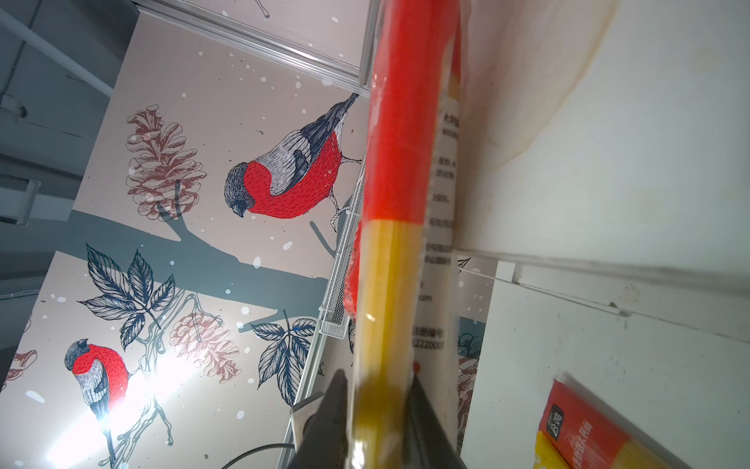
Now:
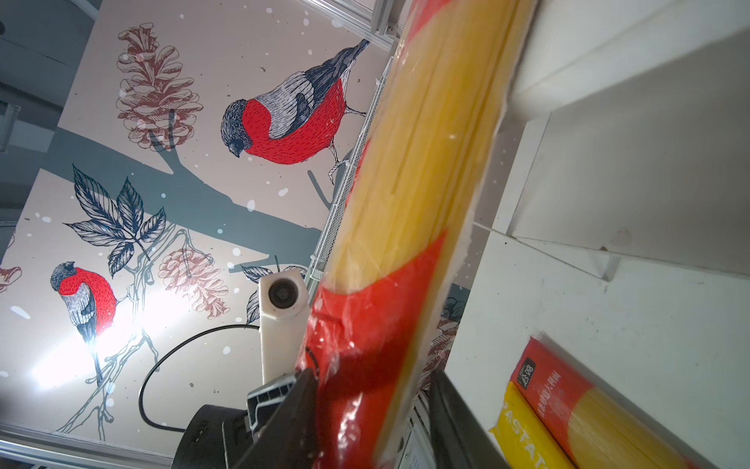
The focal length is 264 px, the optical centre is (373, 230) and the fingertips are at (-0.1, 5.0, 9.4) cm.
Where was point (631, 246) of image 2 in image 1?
[640, 303]
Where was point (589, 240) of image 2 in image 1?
[597, 295]
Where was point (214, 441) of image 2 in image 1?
out of view
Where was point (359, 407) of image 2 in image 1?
out of view
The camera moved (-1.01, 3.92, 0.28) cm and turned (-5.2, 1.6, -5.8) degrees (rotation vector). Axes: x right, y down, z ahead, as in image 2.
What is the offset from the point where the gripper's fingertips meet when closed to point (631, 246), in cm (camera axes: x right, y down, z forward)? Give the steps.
In image 1: (640, 303)
Lens distortion: small
With the camera's turn undone = (640, 303) rotated by (5.2, -1.6, 5.8) degrees = (612, 301)
Shift in y = 301 - 246 = 55 px
Pixels from centre = 301 - 230 = 71 px
Depth = (focal length * move down - pixels from centre * move ahead) / shift = (264 * 3.92 - 71 * 0.28) / 55 = (1034.88 - 19.88) / 55 = 1015 / 55 = 18.5 cm
Right of the camera = (x - centre x) * depth / focal length = (631 - 373) * 18.5 / 264 = 18.1 cm
Down from the camera = (y - centre y) * depth / focal length = (246 - 230) * 18.5 / 264 = 1.1 cm
Offset = (right, down, depth) - fingertips = (18.1, 1.1, 18.5) - (-0.1, 5.0, 9.4) = (18.2, -3.9, 9.1) cm
If I closed now, would that point be between the fingertips? no
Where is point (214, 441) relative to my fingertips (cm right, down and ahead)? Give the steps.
In image 1: out of view, so can't triangulate
Estimated depth ~ 20.3 cm
Right of the camera ~ -12.3 cm
Down from the camera ~ 15.2 cm
Offset = (right, down, depth) - fingertips = (-12.3, 15.2, 20.3) - (-0.1, 5.0, 9.4) = (-12.2, 10.2, 10.9) cm
If I closed now, would that point be between the fingertips? no
